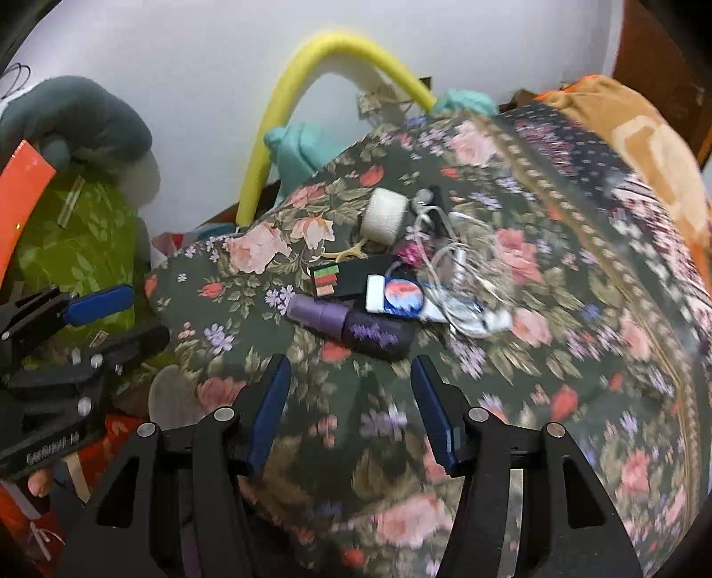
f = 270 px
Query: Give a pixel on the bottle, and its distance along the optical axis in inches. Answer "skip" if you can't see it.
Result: (356, 327), 6.5 inches
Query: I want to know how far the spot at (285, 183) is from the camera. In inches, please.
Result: about 26.5 inches
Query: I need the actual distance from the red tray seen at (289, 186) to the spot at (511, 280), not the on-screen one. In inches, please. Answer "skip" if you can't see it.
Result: skip
